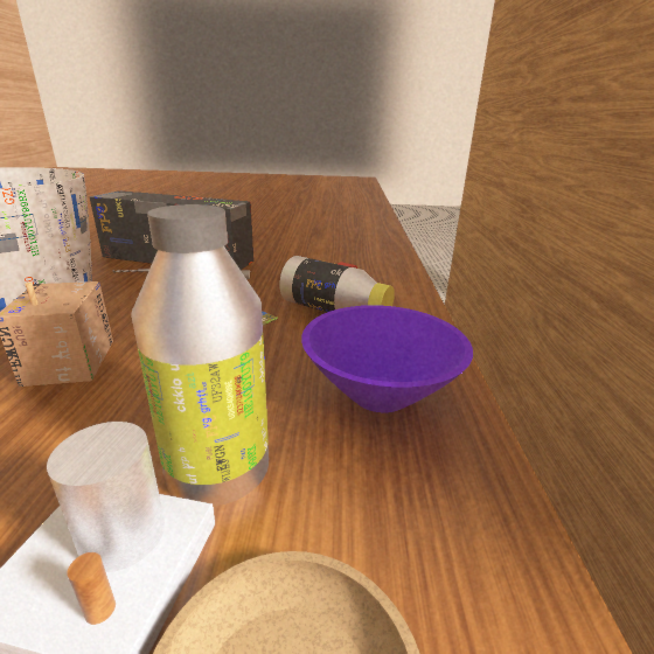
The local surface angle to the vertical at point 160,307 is 29°.
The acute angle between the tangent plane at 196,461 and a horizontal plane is 90°.
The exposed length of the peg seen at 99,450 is 4.6 cm.
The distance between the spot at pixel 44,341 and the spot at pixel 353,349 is 21.1 cm.
